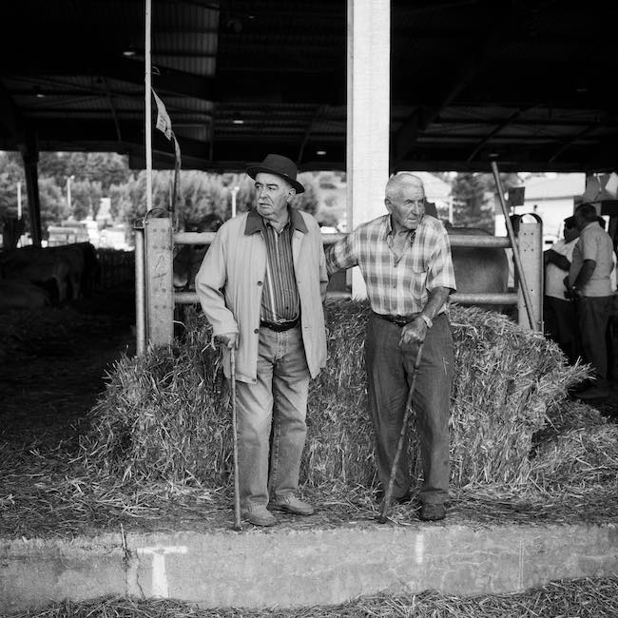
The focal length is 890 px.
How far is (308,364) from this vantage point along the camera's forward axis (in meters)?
4.43

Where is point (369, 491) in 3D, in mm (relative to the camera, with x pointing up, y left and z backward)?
(-996, -330, -4863)

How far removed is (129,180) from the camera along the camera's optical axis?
69062 millimetres

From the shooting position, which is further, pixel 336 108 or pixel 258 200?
pixel 336 108

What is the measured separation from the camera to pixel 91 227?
199 ft

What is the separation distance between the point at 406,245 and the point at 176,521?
1804mm

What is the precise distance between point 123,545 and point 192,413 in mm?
891

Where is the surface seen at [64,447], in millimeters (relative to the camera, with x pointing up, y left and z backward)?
(-891, 1578, -5730)

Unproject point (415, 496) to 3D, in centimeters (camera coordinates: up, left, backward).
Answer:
(-102, -57, -481)

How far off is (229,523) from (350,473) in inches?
34.0

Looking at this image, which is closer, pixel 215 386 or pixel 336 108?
pixel 215 386

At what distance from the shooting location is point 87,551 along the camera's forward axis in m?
4.22

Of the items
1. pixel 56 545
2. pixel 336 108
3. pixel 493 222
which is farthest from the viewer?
pixel 493 222

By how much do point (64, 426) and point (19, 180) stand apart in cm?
6524

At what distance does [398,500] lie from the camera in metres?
4.76

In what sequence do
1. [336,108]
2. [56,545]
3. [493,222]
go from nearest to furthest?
[56,545]
[336,108]
[493,222]

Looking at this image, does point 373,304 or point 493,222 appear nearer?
point 373,304

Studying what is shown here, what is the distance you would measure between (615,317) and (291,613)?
10886 millimetres

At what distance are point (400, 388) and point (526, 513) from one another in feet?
3.07

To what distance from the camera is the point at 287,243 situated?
444 centimetres

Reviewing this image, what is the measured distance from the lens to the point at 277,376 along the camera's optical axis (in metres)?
4.51

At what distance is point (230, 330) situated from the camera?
429 cm

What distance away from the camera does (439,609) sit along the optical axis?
4.27 m
